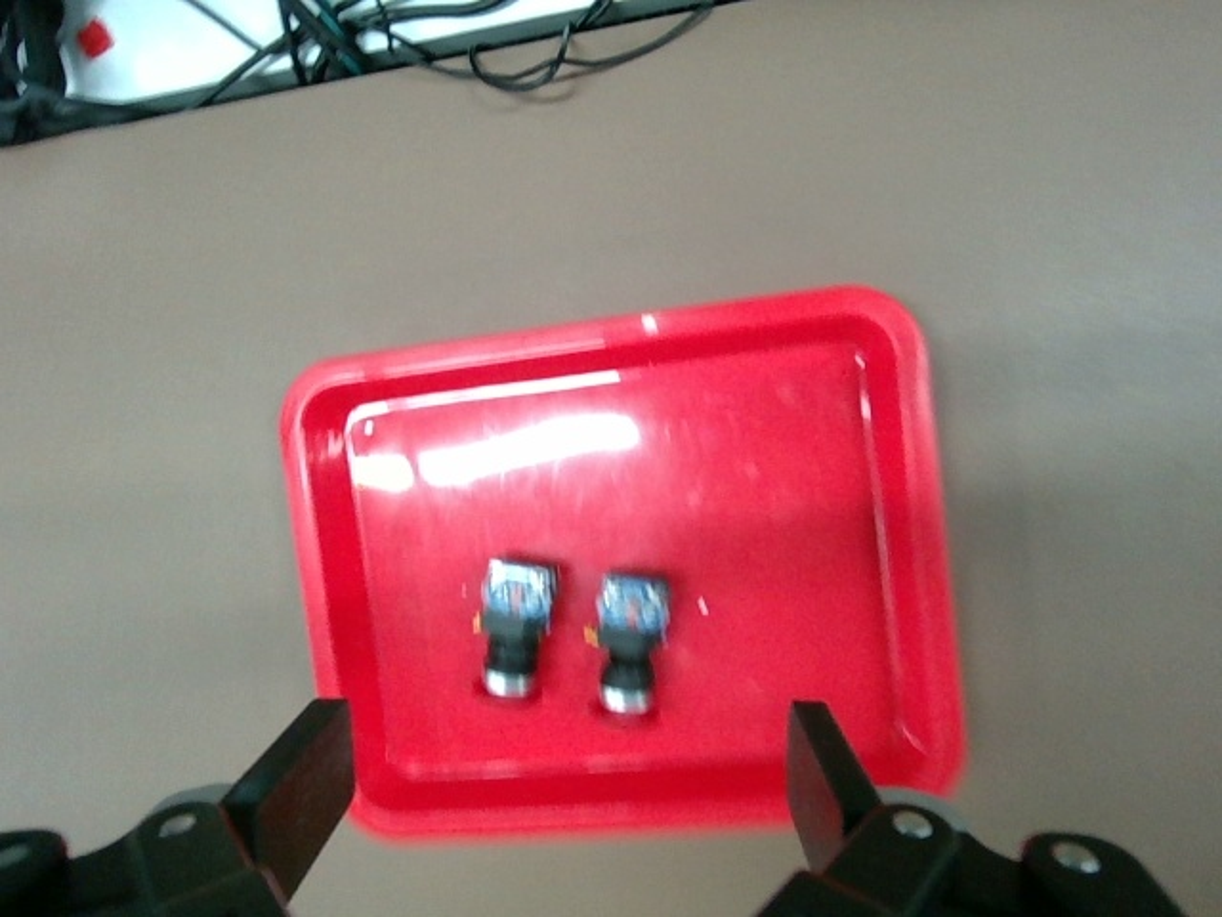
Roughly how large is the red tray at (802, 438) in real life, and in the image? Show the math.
Real span ≈ 33.4 cm
Edges: (309, 624), (946, 538)
Apparent span = √((946 − 309)² + (624 − 538)²) = 643 px
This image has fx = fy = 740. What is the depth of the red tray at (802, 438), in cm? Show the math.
Depth = focal length × real span ÷ apparent span = 740 × 33.4 ÷ 643 = 38.4 cm
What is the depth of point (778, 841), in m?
0.400
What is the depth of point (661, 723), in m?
0.405
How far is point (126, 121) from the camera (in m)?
0.431
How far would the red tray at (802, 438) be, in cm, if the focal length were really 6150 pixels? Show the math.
Depth = focal length × real span ÷ apparent span = 6150 × 33.4 ÷ 643 = 319.5 cm
